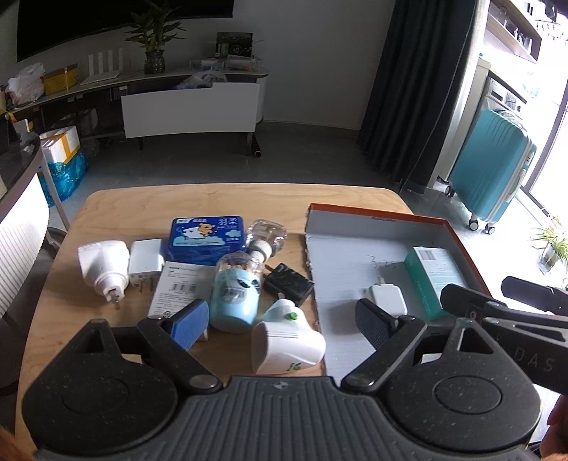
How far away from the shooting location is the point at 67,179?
860mm

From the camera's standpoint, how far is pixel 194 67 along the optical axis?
39.55 inches

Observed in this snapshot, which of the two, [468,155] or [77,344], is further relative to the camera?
[468,155]

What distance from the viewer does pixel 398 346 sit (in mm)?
76

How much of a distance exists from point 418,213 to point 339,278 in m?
1.061

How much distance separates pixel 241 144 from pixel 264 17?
2.474 ft

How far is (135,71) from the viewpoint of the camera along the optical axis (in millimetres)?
1005

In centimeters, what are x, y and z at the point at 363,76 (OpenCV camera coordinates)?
(48.2, -101.1, 133.0)

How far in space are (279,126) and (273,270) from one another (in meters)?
1.456

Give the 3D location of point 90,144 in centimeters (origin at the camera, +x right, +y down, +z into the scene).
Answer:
(-105.7, -54.5, 110.2)

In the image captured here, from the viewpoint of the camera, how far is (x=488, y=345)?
0.216ft

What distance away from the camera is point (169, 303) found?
230 millimetres

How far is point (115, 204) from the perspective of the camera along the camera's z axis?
36.1 cm

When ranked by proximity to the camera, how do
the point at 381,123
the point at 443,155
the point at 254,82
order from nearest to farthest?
the point at 254,82 → the point at 443,155 → the point at 381,123

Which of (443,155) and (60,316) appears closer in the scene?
(60,316)

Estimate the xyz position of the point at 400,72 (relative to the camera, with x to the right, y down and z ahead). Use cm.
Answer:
(60.2, -88.5, 106.5)

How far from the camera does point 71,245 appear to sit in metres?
0.288

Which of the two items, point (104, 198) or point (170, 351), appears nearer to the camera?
point (170, 351)

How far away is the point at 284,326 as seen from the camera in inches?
8.08

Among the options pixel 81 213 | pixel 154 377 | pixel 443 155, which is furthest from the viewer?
pixel 443 155

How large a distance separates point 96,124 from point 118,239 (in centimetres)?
133.6

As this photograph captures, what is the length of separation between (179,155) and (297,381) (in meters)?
1.380

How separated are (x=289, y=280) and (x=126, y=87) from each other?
119.3cm
